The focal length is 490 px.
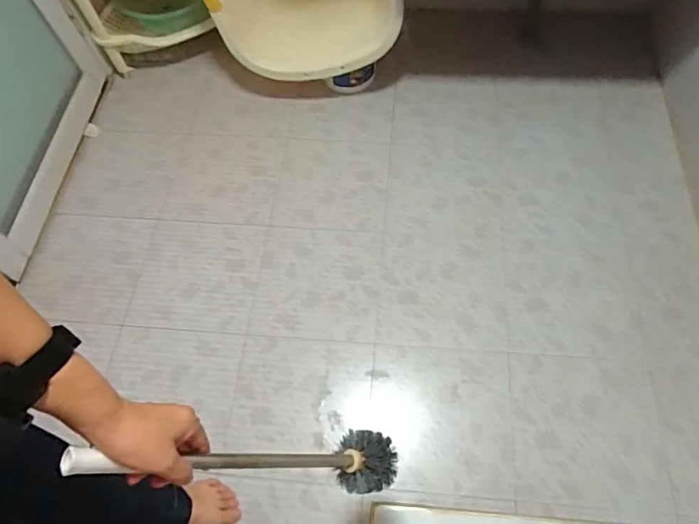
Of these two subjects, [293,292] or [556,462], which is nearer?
[556,462]

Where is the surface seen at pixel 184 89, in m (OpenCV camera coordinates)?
(-0.482, -0.505, 1.448)

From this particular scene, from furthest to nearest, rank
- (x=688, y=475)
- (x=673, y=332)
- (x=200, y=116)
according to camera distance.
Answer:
(x=200, y=116)
(x=673, y=332)
(x=688, y=475)

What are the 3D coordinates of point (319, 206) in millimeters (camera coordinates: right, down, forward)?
(-75, -142, 1257)

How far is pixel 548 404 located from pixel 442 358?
23.7 centimetres

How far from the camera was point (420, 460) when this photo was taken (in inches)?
38.97

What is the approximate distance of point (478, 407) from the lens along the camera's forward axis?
3.361 ft

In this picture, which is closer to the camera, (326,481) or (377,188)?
(326,481)

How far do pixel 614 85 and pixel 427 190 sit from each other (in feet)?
2.040

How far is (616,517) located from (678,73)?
3.631 feet

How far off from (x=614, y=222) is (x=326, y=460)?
977mm

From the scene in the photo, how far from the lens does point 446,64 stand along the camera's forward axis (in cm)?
178.0

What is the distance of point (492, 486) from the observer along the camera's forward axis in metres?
0.961

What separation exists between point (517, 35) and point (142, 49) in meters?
1.176

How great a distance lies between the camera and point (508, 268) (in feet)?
3.801

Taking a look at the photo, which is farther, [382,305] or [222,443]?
[382,305]

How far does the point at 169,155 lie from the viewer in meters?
1.357

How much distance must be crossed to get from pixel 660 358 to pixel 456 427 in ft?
1.544

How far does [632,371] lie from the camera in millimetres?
1030

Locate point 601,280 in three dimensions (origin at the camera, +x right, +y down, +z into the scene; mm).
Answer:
(596, 43, 1137)

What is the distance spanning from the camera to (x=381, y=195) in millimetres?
1258

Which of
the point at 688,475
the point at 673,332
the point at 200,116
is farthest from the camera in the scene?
the point at 200,116

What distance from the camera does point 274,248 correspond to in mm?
1217
